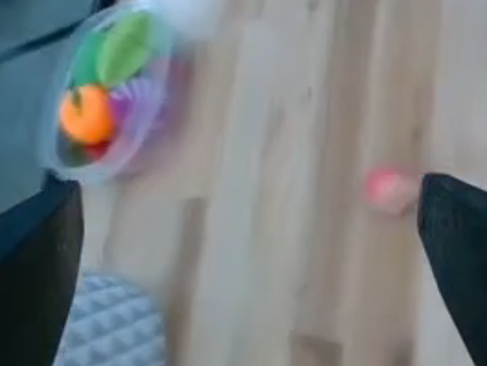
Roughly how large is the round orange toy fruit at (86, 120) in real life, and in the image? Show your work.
Real size ≈ 5.3 cm
Opposite edges: (78, 87), (92, 144)
Apparent size = √((92 - 78)² + (144 - 87)²) = 59 px
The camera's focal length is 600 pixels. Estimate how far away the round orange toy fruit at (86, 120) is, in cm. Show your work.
Distance = focal length · real size / apparent size = 600 · 5.3 / 59 = 53.9 cm
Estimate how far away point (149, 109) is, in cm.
49.4
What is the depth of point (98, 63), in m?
0.55
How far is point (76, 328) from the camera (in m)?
0.39
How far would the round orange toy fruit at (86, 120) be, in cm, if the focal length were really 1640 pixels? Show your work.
Distance = focal length · real size / apparent size = 1640 · 5.3 / 59 = 147.3 cm
